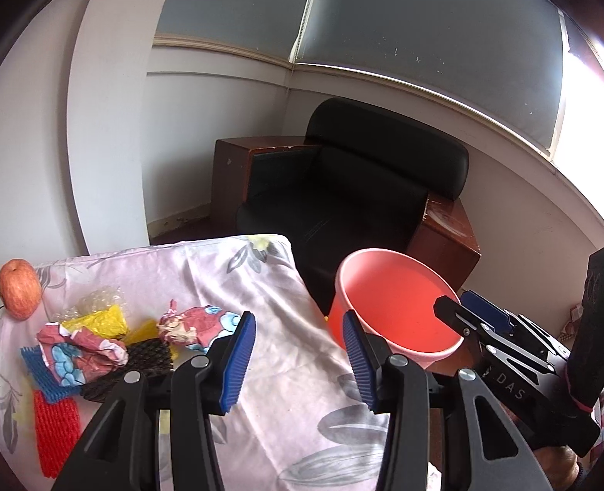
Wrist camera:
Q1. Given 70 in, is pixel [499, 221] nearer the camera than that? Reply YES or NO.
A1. YES

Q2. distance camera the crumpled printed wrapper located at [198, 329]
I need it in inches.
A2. 7.9 in

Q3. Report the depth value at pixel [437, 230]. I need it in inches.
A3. 19.5 in

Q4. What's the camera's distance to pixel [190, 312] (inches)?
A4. 8.6 in

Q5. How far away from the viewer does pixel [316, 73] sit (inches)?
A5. 44.7 in

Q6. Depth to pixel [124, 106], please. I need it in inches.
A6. 19.2 in

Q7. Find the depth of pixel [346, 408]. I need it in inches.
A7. 7.8 in

